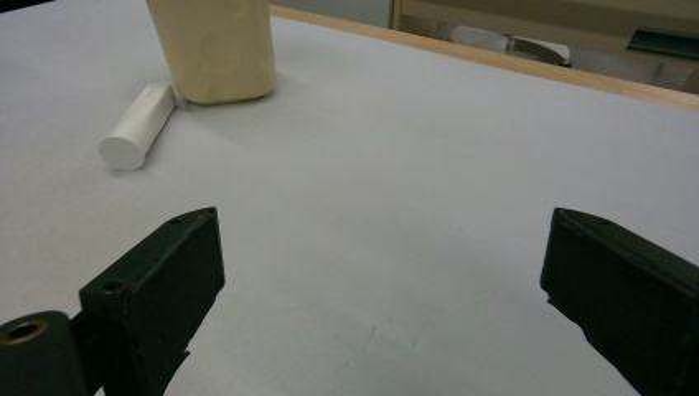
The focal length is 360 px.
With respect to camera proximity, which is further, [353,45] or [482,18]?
[482,18]

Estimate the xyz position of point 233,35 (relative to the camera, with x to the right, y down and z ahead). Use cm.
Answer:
(-8.4, -11.8, 25.9)

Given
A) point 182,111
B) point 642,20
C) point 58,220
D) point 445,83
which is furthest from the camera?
point 642,20

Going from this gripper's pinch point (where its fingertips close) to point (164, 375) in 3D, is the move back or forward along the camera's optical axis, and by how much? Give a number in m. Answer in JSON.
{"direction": "back", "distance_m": 0.046}

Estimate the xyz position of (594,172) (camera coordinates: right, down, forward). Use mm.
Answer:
(168, -17, 243)

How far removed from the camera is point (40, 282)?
17.4cm

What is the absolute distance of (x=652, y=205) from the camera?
0.722ft

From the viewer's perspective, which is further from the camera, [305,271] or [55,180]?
[55,180]

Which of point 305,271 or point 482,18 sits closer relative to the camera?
point 305,271

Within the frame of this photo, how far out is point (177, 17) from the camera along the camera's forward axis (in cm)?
24.2

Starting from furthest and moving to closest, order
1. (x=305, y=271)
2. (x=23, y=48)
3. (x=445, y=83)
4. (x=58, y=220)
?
(x=23, y=48)
(x=445, y=83)
(x=58, y=220)
(x=305, y=271)

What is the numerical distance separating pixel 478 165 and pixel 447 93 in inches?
4.10

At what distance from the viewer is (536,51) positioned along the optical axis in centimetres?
175.2

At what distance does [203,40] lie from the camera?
25.6 cm

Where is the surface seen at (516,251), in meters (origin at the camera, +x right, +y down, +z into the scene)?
(0.090, 0.029, 0.193)

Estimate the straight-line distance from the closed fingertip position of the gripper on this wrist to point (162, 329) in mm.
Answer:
66

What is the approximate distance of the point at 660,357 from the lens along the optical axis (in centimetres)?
6.4

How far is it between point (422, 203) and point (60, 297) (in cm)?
19.3

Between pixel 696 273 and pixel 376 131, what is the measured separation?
0.224 metres

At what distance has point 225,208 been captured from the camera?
0.213 m

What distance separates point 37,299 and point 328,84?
0.256 m

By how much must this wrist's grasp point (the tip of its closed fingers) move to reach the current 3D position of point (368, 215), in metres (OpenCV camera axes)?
(0.003, 0.004, 0.098)

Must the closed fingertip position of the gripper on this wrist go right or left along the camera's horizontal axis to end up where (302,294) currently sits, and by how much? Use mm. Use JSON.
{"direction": "left", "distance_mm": 31}

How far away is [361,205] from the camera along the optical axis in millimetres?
216

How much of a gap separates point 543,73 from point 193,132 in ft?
1.203

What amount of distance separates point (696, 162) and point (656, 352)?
0.899ft

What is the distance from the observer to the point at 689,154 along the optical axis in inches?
10.23
